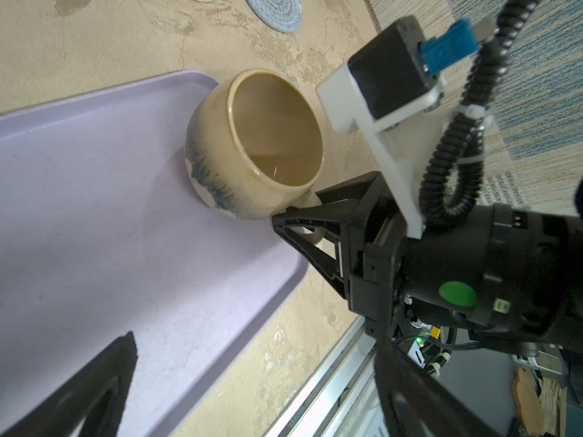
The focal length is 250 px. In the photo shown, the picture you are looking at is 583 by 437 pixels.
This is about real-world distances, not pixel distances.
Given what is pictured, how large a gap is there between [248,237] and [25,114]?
185 mm

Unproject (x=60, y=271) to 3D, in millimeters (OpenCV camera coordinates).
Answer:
(-150, 33, 144)

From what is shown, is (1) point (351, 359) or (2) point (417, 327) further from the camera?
(2) point (417, 327)

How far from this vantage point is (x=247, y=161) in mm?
147

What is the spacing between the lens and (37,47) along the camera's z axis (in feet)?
0.505

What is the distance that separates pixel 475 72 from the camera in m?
0.104

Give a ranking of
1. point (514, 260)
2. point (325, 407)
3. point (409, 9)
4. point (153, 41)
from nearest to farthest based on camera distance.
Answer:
point (514, 260) < point (153, 41) < point (325, 407) < point (409, 9)

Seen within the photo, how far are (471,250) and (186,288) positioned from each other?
7.28 inches

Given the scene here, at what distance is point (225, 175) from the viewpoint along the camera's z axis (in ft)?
0.503

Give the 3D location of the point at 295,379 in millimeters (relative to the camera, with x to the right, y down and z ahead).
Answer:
(2, 146, 253)

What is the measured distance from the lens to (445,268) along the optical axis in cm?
14.2

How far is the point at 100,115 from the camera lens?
17.2 centimetres

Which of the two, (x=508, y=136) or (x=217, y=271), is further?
(x=508, y=136)

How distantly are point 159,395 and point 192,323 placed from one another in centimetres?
4.8

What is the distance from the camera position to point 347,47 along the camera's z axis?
0.440 meters

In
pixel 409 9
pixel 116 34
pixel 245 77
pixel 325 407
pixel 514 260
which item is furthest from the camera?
pixel 409 9

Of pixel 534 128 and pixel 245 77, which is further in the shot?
pixel 534 128

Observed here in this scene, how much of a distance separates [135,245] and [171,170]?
6.5 cm

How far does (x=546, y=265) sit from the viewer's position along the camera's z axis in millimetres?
127

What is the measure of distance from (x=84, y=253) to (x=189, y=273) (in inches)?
2.97

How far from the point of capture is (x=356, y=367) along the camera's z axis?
30.9 cm

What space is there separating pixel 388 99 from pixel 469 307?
0.345 ft

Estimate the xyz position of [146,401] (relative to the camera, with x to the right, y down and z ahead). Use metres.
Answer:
(-0.101, 0.119, 0.165)
